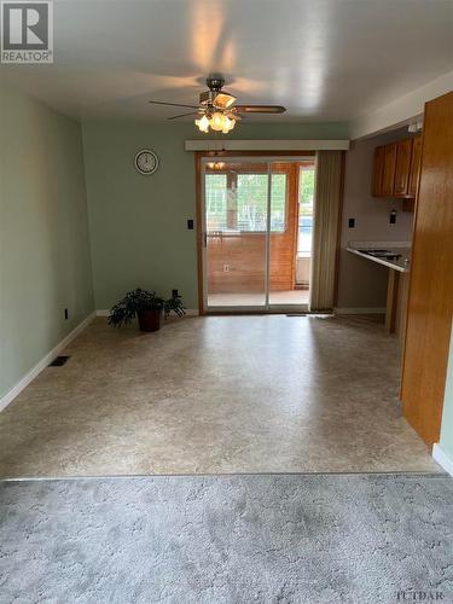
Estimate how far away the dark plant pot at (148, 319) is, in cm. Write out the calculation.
Edge pixels: (149, 309), (149, 332)
Real size ≈ 27.6 cm
Size in the image = 332 − 309 = 23 px
Focal length ≈ 430 px
Depth = focal length × real size ÷ size in the image = 430 × 27.6 ÷ 23 = 516.0 cm
